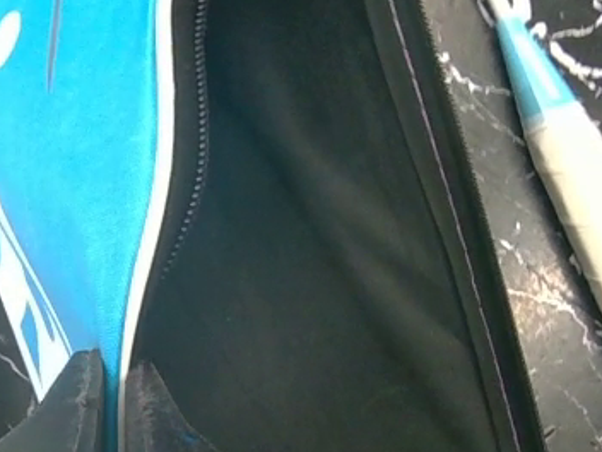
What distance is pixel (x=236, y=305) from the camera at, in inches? approx. 13.7 in
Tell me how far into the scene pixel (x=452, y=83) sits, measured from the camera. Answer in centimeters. approx. 36.3 cm
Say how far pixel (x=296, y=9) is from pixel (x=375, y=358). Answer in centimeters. approx. 16.4 cm
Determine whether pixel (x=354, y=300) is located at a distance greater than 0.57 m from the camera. no
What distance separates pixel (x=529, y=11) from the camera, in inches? approx. 14.3 in
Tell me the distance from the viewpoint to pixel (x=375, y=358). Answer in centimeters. approx. 35.2 cm
